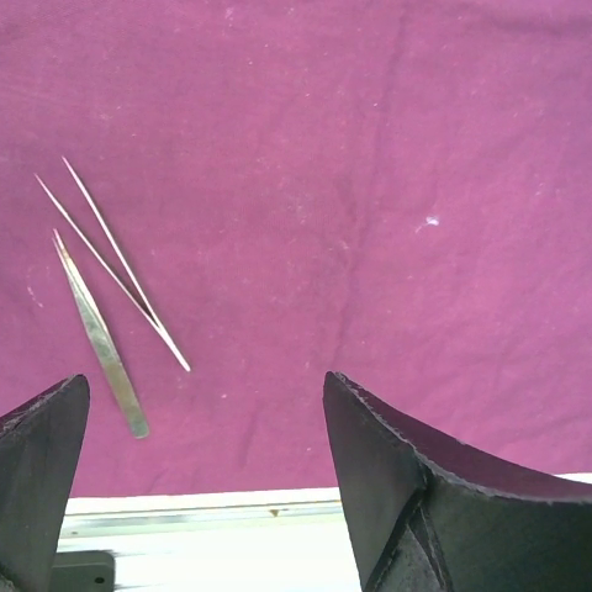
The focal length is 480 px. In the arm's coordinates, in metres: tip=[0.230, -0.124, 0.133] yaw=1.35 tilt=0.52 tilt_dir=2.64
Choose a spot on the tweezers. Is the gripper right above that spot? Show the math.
Tweezers: pixel (98, 333)
Where the gripper would land: (179, 271)
Error right in the image ≈ -0.046 m
Error up in the image ≈ -0.034 m
Image right, in the arm's axes = (cos(yaw), sin(yaw)) = (cos(1.35), sin(1.35)) = (0.219, 0.976)
Image up, in the arm's axes = (-sin(yaw), cos(yaw)) = (-0.976, 0.219)
Move = error right · image right + error up · image up = -0.046 · (0.219, 0.976) + (-0.034) · (-0.976, 0.219) = (0.023, -0.052) m
Target = tip + move = (0.230, -0.124) + (0.023, -0.052) = (0.253, -0.176) m
Length of the move = √(0.023² + (-0.052)²) = 0.057 m
Lined up (within 0.02 m)? 0.057 ≥ 0.02, so no
